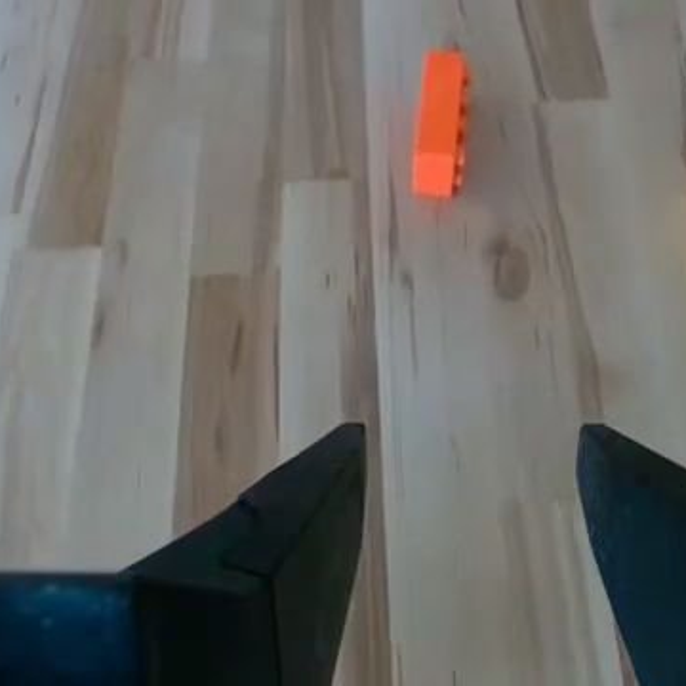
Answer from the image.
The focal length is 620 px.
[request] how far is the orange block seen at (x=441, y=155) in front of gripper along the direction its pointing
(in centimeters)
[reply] 20.2 cm.
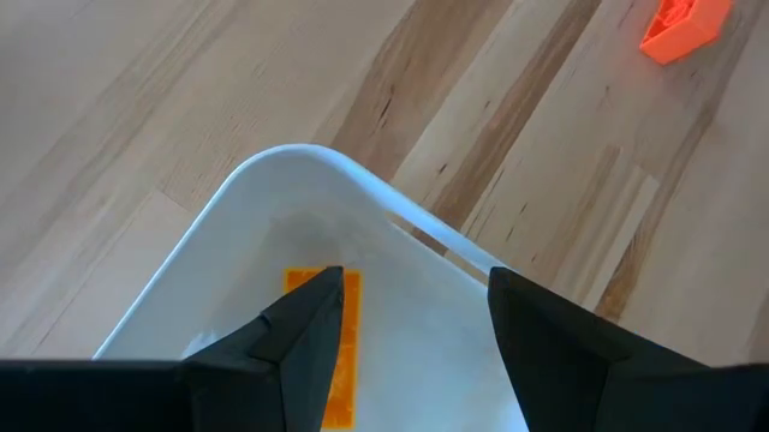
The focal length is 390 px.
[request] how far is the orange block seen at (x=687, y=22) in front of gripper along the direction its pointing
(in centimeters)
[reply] 13.4 cm.
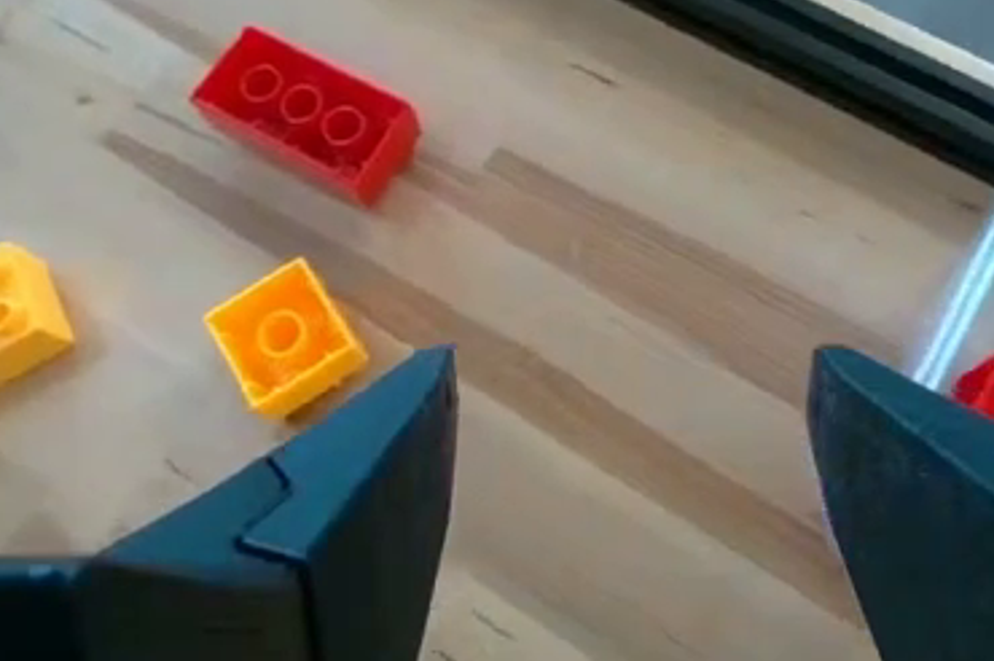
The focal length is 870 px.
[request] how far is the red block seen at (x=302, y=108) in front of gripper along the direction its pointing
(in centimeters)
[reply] 17.6 cm.
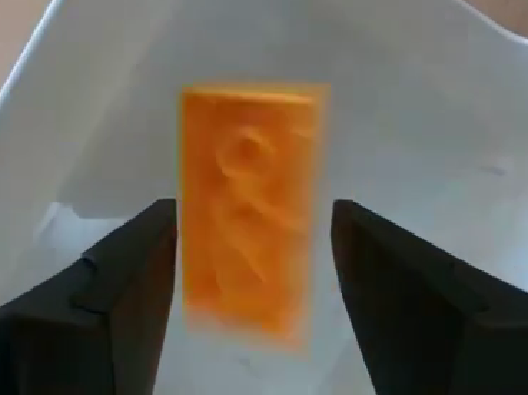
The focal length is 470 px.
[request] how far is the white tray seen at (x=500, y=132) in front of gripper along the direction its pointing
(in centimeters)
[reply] 6.7 cm.
